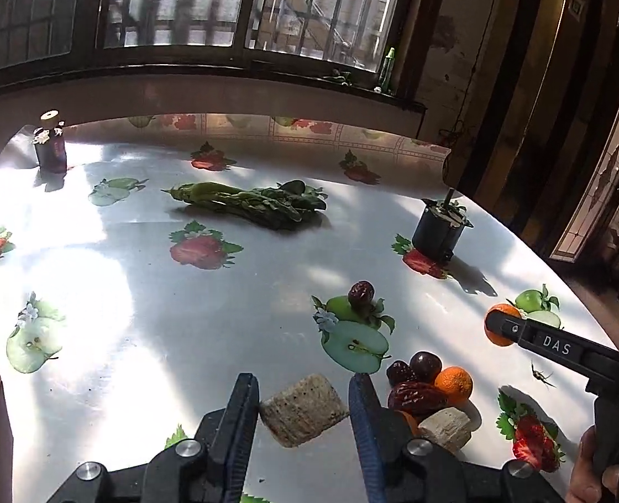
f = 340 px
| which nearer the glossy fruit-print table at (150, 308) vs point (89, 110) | The glossy fruit-print table at (150, 308) |
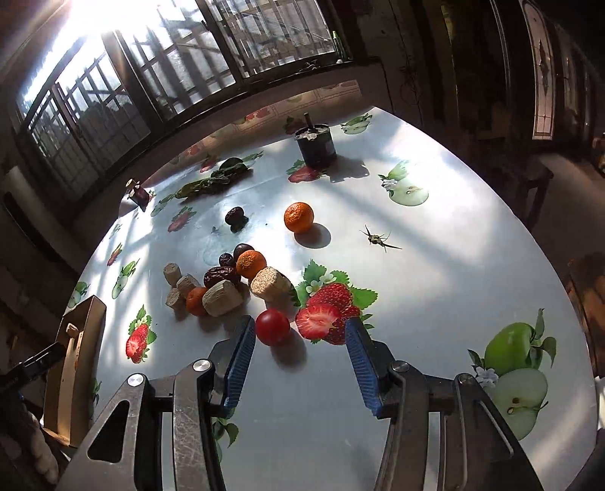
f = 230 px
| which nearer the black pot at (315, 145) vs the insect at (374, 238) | The insect |
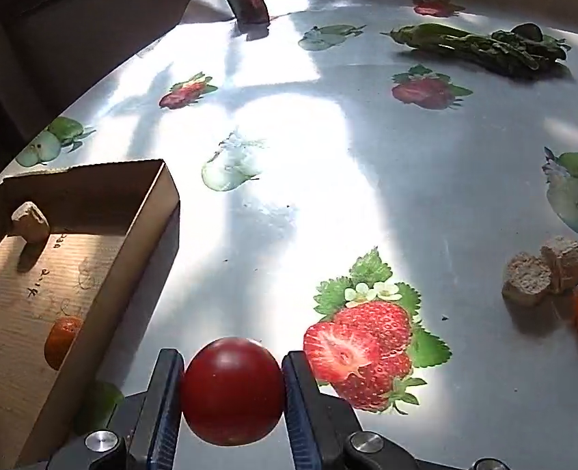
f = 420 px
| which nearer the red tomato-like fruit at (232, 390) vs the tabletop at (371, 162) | The red tomato-like fruit |
